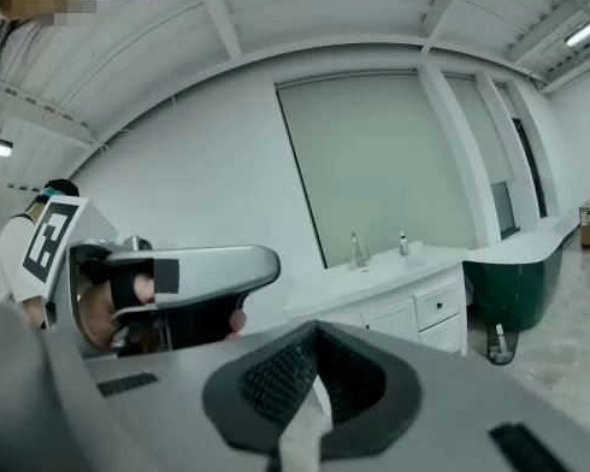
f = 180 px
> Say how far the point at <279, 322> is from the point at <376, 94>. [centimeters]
It's about 213.8 cm.
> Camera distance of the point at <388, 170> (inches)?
52.1 in or so.
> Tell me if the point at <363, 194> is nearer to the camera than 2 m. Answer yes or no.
yes
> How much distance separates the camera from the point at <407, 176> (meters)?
Approximately 1.305 m.
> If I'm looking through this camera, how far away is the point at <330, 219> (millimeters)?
Roughly 1372 mm.
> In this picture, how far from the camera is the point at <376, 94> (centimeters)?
The point at <376, 94> sits about 133.2 cm away.
